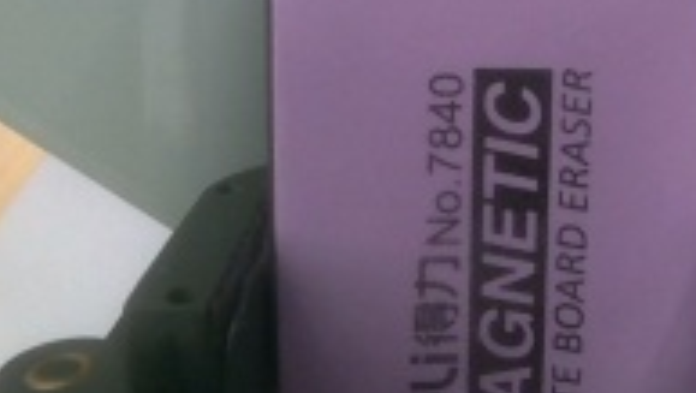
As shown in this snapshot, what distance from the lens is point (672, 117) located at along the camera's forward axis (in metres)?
0.083

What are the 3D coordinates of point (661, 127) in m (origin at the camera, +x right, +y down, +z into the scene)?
(0.034, -0.008, 0.083)

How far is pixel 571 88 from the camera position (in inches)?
3.25

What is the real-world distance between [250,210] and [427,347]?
2.5 cm

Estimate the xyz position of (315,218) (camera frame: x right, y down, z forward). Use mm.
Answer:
(-3, 2, 84)

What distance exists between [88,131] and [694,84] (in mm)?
70

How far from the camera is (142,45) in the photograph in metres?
0.098

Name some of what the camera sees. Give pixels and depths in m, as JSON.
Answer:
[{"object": "purple magnetic whiteboard eraser", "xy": [503, 160], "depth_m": 0.083}]

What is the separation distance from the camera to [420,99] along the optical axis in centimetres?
8.3

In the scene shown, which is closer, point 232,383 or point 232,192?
point 232,383

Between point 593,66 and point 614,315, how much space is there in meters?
0.027

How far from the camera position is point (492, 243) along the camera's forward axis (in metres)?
0.084

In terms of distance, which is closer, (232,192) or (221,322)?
(221,322)

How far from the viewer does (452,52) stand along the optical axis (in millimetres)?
82

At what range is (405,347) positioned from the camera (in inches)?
3.35

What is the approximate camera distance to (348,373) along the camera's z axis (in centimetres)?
8.6

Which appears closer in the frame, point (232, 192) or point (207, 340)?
point (207, 340)
